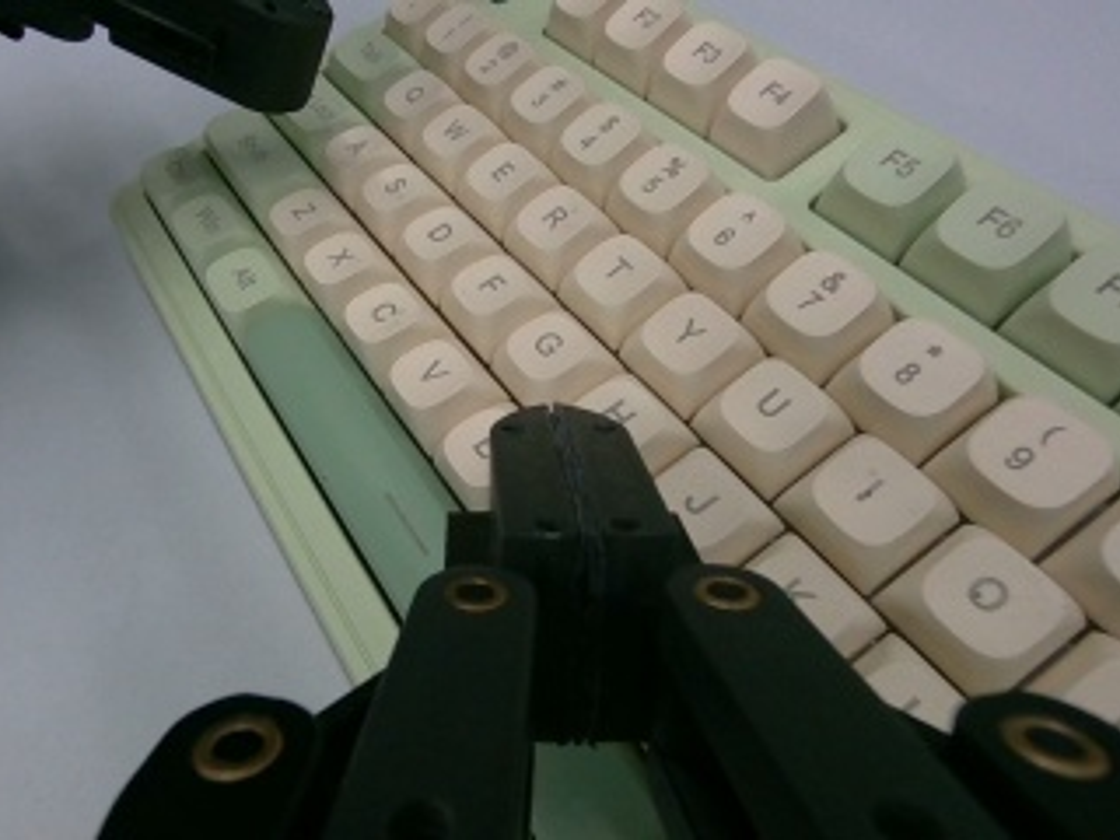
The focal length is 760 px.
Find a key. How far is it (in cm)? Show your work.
Pixel: (1030, 470)
Edge pixels: (970, 519), (1083, 426)
Span in the image = sqrt((1083 - 970)^2 + (519 - 426)^2) = 146 px
Physical span: about 1.9 cm
Depth = focal length * physical span / span in the image = 760 * 1.9 / 146 = 9.9 cm
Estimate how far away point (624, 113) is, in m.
0.154
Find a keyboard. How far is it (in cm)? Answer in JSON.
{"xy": [575, 204], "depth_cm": 14.8}
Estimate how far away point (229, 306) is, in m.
0.160
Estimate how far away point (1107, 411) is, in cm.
10.8
